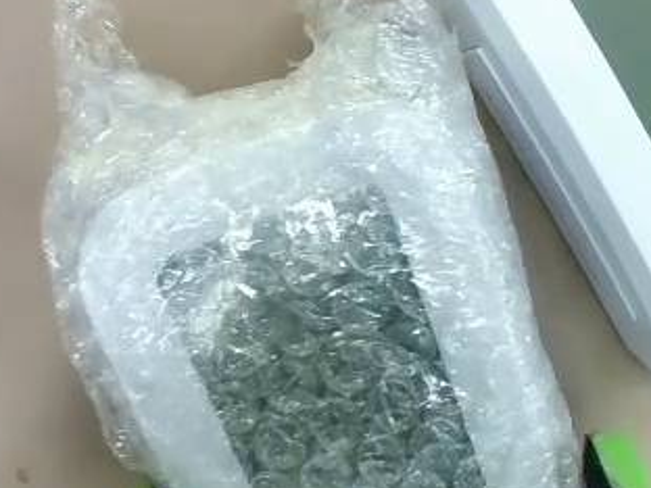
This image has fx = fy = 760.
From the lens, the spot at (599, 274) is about 163 mm away.
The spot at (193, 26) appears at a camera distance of 168 mm.
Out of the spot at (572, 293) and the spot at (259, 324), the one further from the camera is the spot at (572, 293).
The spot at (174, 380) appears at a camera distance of 129 mm.
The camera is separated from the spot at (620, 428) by 189 mm.
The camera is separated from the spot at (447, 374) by 130 mm.
